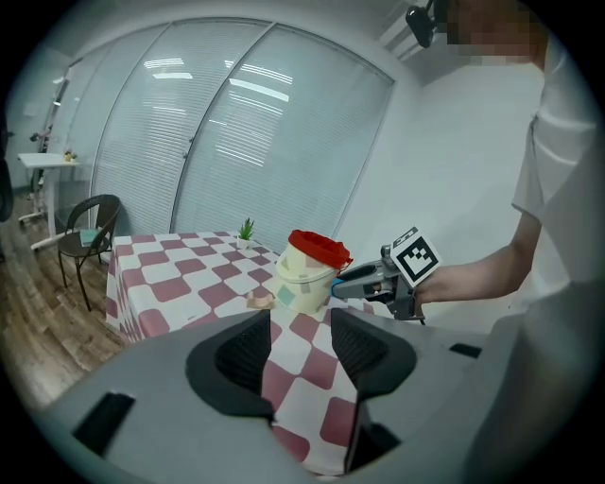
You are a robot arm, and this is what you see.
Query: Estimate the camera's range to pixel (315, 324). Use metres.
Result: 0.350 m.
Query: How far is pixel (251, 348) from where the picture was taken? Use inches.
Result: 2.8 in.
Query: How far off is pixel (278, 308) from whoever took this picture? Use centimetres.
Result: 35.6 cm.
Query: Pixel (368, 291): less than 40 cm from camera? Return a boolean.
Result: True
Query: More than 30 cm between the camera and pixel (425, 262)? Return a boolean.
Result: False
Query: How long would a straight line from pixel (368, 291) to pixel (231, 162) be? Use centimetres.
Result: 94.4 cm.
